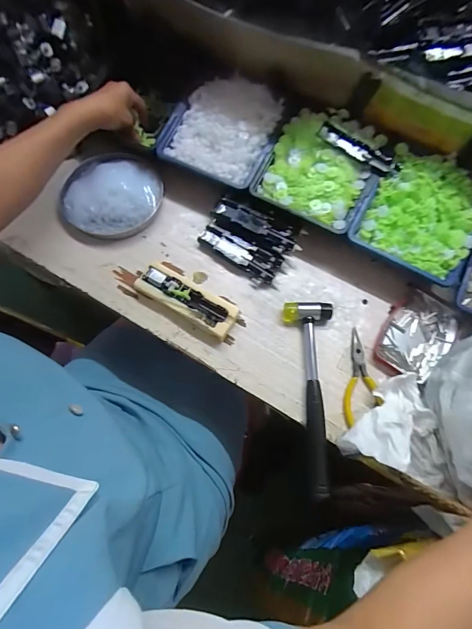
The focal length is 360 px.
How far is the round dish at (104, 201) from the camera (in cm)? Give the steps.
Endpoints: (59, 196), (163, 196)
Real size: about 15.5 cm
Size in pixels = 163 - 59 = 104 px
Distance = focal length * real size / size in pixels = 360 * 15.5 / 104 = 53.7 cm
